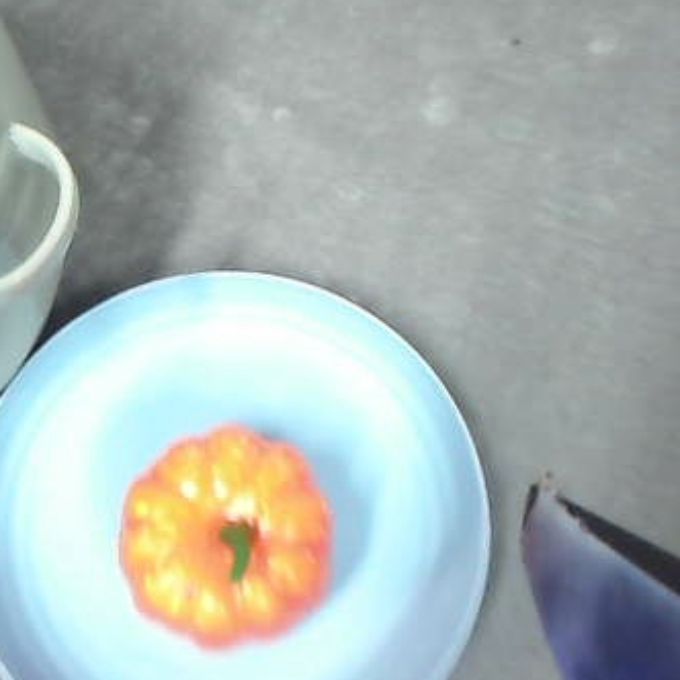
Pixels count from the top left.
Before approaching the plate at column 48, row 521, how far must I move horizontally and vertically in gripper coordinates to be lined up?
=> left by 6.3 cm, down by 13.5 cm
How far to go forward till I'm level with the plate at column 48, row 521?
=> 20.5 cm
